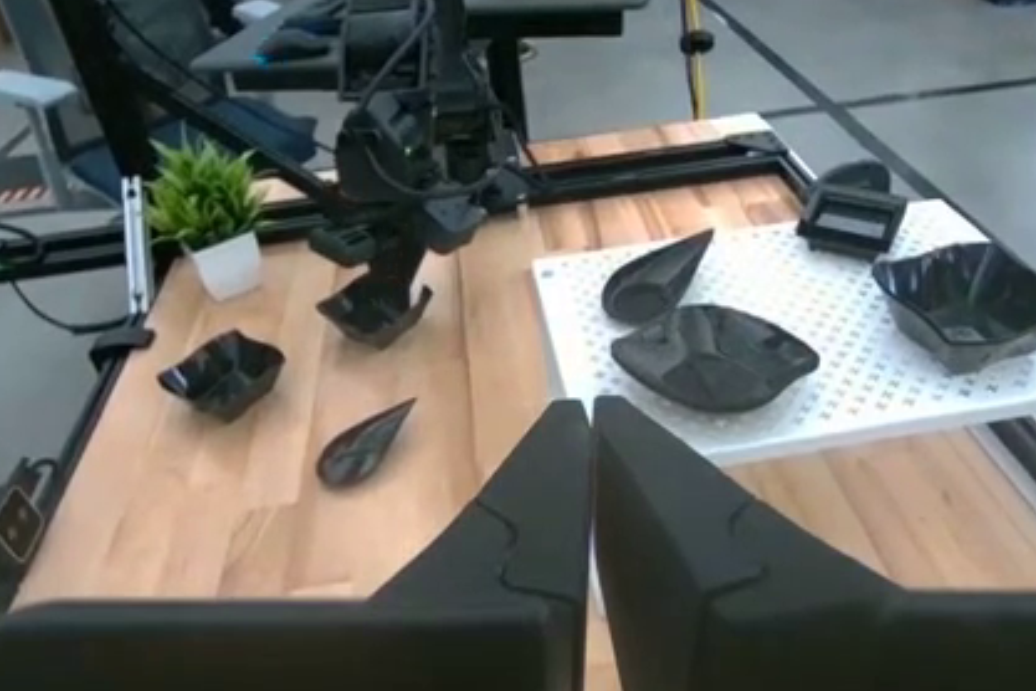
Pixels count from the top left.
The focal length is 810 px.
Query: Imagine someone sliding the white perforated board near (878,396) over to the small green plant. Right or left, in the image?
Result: Left
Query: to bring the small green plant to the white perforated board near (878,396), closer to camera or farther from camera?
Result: Closer
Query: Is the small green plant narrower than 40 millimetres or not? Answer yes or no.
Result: No
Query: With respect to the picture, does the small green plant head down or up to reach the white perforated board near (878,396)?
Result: Down
